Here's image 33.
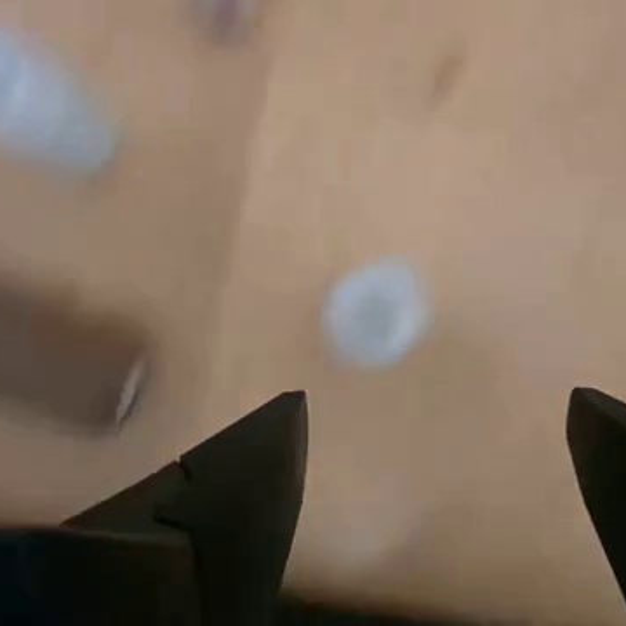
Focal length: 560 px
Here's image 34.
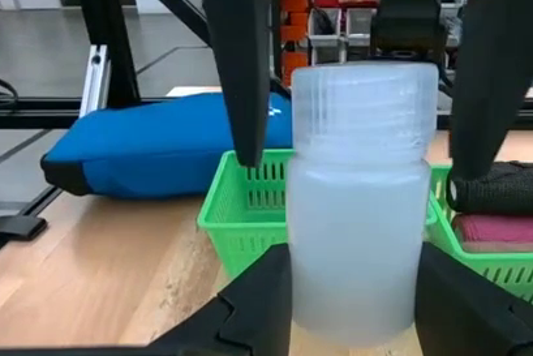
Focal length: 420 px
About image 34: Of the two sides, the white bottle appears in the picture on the right.
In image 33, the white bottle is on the left.
